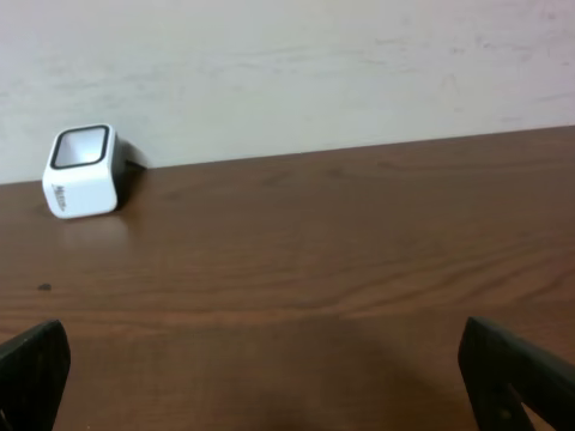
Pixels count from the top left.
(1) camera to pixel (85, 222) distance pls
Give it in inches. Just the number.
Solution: 19.1
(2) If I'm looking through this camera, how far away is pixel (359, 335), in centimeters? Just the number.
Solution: 30.6
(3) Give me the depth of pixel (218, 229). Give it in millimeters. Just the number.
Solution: 446
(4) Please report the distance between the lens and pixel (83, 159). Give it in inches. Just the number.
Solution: 19.1
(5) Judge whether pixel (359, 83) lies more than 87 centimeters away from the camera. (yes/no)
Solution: no
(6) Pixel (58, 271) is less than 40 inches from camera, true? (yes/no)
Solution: yes
